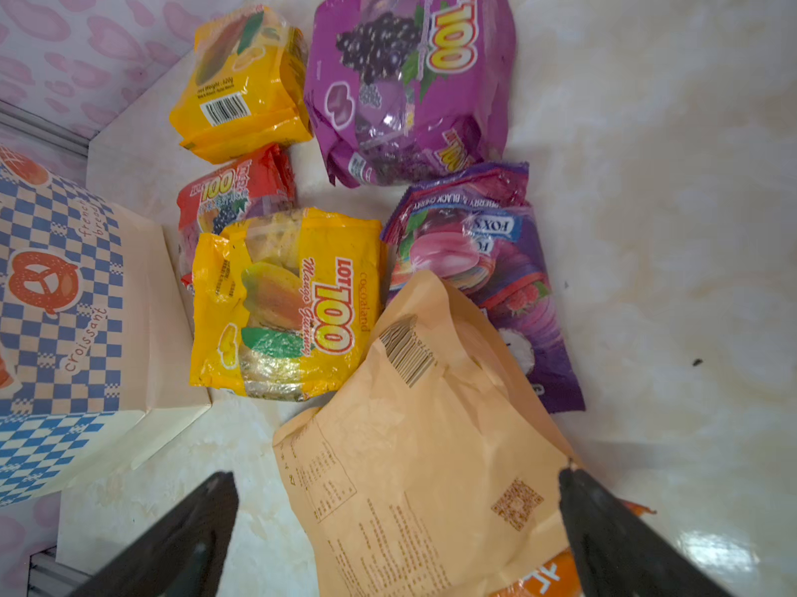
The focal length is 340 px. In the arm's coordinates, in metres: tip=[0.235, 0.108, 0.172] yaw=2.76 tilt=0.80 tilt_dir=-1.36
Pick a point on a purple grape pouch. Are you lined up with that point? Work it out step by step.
Purple grape pouch: pixel (410, 63)
Where the gripper would land, going straight down: (479, 432)
Gap right in the picture ≈ -0.034 m
Gap up in the picture ≈ 0.217 m
Picture right, in the arm's axes = (cos(yaw), sin(yaw)) = (cos(2.76), sin(2.76)) = (-0.928, 0.372)
Picture up, in the arm's axes = (-sin(yaw), cos(yaw)) = (-0.372, -0.928)
Move = gap right × picture right + gap up × picture up = -0.034 × (-0.928, 0.372) + 0.217 × (-0.372, -0.928) = (-0.049, -0.214) m
New position = tip + move = (0.235, 0.108) + (-0.049, -0.214) = (0.186, -0.106) m
Distance to move = √((-0.049)² + (-0.214)²) = 0.220 m
Lined up (within 0.02 m)? 0.220 ≥ 0.02, so no
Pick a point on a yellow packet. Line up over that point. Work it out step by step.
Yellow packet: pixel (287, 274)
Where the gripper would land, going straight down: (479, 432)
Gap right in the picture ≈ -0.143 m
Gap up in the picture ≈ 0.096 m
Picture right, in the arm's axes = (cos(yaw), sin(yaw)) = (cos(2.76), sin(2.76)) = (-0.928, 0.372)
Picture up, in the arm's axes = (-sin(yaw), cos(yaw)) = (-0.372, -0.928)
Move = gap right × picture right + gap up × picture up = -0.143 × (-0.928, 0.372) + 0.096 × (-0.372, -0.928) = (0.097, -0.142) m
New position = tip + move = (0.235, 0.108) + (0.097, -0.142) = (0.332, -0.034) m
Distance to move = √(0.097² + (-0.142)²) = 0.172 m
Lined up before the move (within 0.02 m)? 0.172 ≥ 0.02, so no
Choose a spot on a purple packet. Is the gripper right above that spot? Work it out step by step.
Purple packet: pixel (460, 229)
Where the gripper would land, going straight down: (479, 432)
Gap right in the picture ≈ -0.019 m
Gap up in the picture ≈ 0.120 m
Picture right, in the arm's axes = (cos(yaw), sin(yaw)) = (cos(2.76), sin(2.76)) = (-0.928, 0.372)
Picture up, in the arm's axes = (-sin(yaw), cos(yaw)) = (-0.372, -0.928)
Move = gap right × picture right + gap up × picture up = -0.019 × (-0.928, 0.372) + 0.120 × (-0.372, -0.928) = (-0.027, -0.118) m
New position = tip + move = (0.235, 0.108) + (-0.027, -0.118) = (0.208, -0.010) m
Distance to move = √((-0.027)² + (-0.118)²) = 0.121 m
Lined up (within 0.02 m)? 0.121 ≥ 0.02, so no
